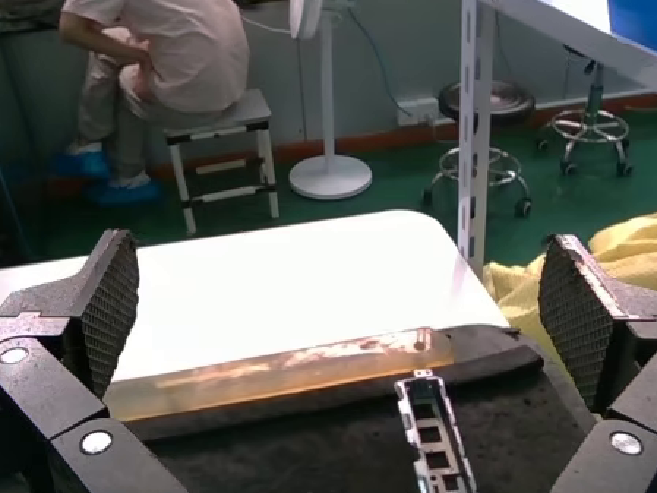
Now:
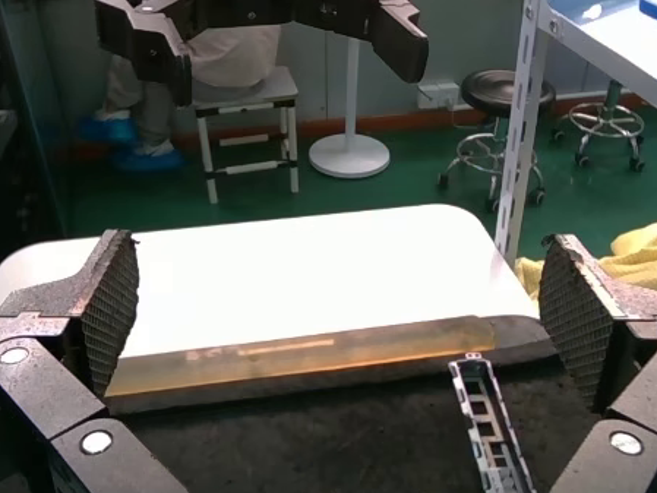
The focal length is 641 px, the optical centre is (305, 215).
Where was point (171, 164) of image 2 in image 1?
[148, 196]
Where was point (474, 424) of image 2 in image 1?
[422, 455]
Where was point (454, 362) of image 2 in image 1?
[401, 381]
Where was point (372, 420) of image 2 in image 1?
[306, 456]
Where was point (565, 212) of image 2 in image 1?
[554, 221]
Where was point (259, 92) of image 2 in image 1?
[232, 116]
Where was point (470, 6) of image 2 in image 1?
[443, 19]
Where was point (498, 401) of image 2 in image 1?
[451, 425]
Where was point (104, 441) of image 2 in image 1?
on the gripper
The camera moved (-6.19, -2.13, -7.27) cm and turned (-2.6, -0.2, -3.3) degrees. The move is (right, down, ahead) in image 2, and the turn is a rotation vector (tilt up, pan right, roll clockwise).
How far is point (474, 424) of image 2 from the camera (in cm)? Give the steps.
In image 1: (422, 455)
Lens distortion: small
Corrected for the turn = (422, 455) rotated by (2.6, 0.2, 3.3) degrees = (409, 429)
Disparity in x = 409 − 474 = -65 px
Pixels from centre = 409 − 305 = 104 px
Depth = (focal length × move right − pixels from centre × move ahead) ÷ disparity = (641 × (-6.19) − 104 × (-7.27)) ÷ (-65) = (-3967.79 − (-756.08)) ÷ (-65) = -3211.71 ÷ (-65) = 49.4 cm
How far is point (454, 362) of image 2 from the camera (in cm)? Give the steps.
In image 1: (401, 381)
Lens distortion: small
Corrected for the turn = (401, 381) rotated by (2.6, 0.2, 3.3) degrees = (393, 356)
Disparity in x = 393 − 454 = -61 px
Pixels from centre = 393 − 305 = 88 px
Depth = (focal length × move right − pixels from centre × move ahead) ÷ disparity = (641 × (-6.19) − 88 × (-7.27)) ÷ (-61) = (-3967.79 − (-639.76)) ÷ (-61) = -3328.03 ÷ (-61) = 54.6 cm
